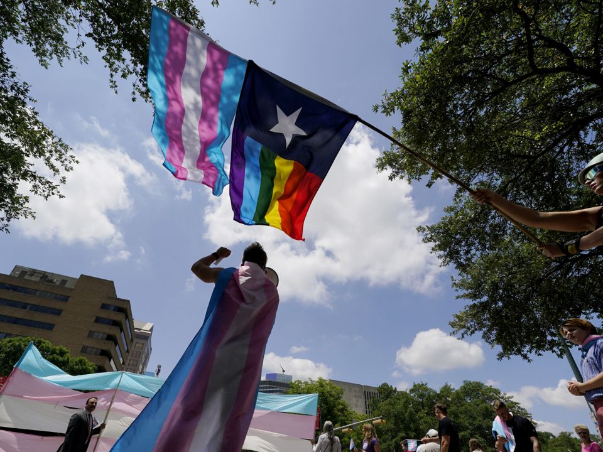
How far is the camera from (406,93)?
8935 millimetres

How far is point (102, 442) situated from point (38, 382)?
2369 mm

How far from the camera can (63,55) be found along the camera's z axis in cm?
917

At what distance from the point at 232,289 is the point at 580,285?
12443mm

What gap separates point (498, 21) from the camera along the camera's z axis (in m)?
7.55

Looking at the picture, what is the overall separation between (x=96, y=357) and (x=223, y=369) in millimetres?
64039

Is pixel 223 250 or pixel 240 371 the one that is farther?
pixel 223 250

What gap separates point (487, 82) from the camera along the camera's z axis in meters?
8.71

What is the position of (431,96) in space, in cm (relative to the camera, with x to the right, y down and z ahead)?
(316, -316, 850)

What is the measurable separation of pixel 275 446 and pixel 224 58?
33.6 ft

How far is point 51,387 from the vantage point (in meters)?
8.78

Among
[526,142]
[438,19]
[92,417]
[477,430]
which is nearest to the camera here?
[92,417]

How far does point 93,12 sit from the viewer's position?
7875 millimetres

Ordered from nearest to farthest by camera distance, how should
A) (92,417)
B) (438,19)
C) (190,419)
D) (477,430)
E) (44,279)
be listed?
(190,419) → (92,417) → (438,19) → (477,430) → (44,279)

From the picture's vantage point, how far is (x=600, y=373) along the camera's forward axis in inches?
113

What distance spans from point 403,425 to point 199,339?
56747 millimetres

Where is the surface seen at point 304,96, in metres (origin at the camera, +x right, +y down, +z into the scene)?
(0.02, -1.52, 4.01)

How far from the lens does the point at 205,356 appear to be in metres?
2.12

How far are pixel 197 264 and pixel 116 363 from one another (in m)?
72.0

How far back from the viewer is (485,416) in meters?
53.2

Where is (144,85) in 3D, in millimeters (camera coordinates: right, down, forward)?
(-3980, -3558, 8407)

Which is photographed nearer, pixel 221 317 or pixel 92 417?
pixel 221 317

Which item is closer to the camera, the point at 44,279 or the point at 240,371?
the point at 240,371
